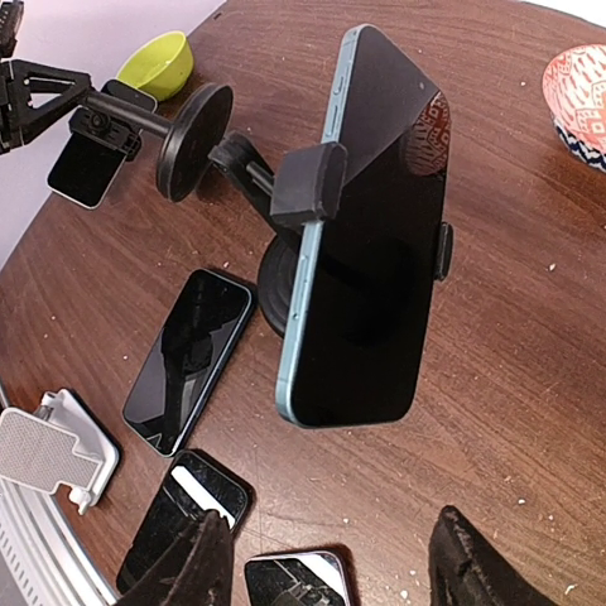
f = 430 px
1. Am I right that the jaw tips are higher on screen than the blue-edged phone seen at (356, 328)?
No.
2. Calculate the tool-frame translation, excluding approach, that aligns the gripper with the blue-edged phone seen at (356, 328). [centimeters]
It's 1.0 centimeters right and 2.1 centimeters up in the gripper's frame.
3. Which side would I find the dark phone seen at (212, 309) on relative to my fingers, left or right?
I'm going with left.
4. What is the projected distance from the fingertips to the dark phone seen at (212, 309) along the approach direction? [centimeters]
23.7 centimeters along the approach axis.
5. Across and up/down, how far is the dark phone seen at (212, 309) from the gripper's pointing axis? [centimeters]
Aligning the claw with the dark phone seen at (212, 309) in the gripper's own frame takes 8.8 centimeters left and 5.3 centimeters down.
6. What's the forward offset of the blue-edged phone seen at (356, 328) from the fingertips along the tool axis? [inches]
About 2.5 inches, forward only.
